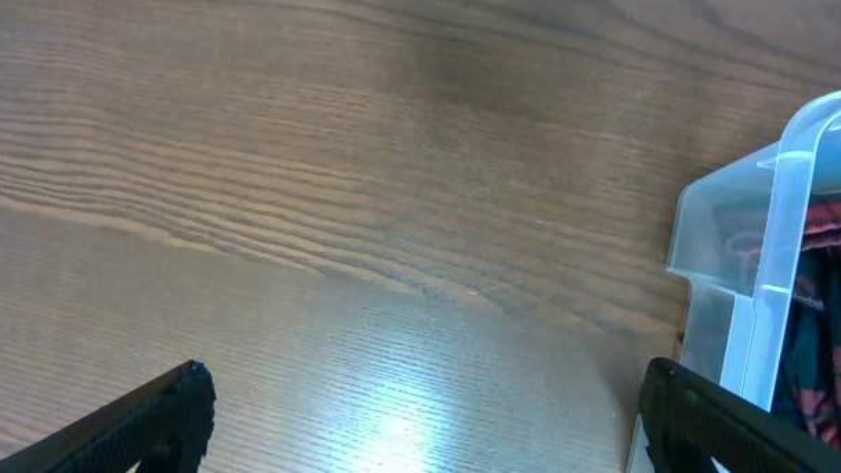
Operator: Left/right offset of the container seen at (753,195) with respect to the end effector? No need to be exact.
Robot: Right by 164 millimetres
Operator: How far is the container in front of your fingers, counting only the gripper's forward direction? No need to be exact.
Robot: 130 millimetres
